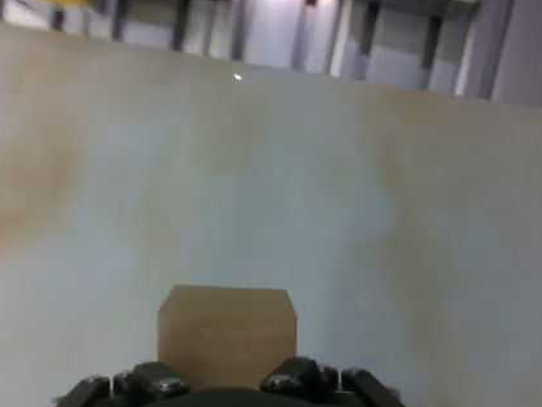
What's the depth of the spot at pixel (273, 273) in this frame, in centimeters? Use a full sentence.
From the lens, the spot at pixel (273, 273) is about 39.4 centimeters away.

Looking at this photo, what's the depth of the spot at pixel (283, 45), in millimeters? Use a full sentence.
The camera is separated from the spot at pixel (283, 45) by 384 millimeters.

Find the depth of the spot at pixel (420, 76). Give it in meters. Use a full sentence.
The spot at pixel (420, 76) lies at roughly 0.388 meters from the camera.

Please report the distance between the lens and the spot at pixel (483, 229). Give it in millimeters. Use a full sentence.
Looking through the camera, the spot at pixel (483, 229) is about 395 millimeters away.

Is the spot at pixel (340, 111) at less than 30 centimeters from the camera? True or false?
false

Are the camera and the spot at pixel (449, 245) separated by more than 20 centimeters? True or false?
true

